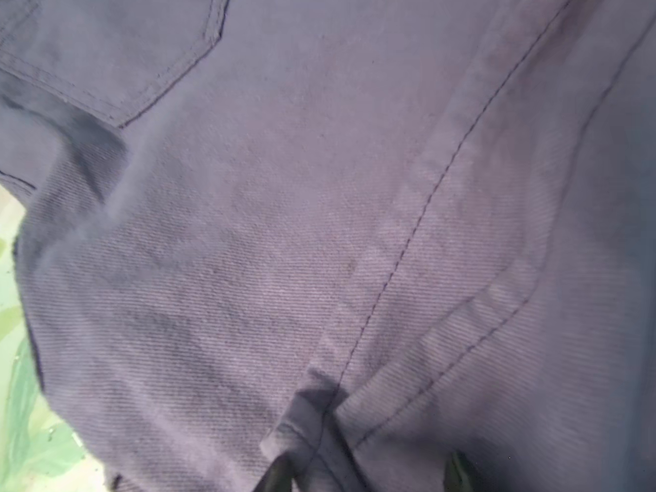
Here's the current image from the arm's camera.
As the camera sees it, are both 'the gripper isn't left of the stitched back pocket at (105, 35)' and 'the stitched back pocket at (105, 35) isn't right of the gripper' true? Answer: yes
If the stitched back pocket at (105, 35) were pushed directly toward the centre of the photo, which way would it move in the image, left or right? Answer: right
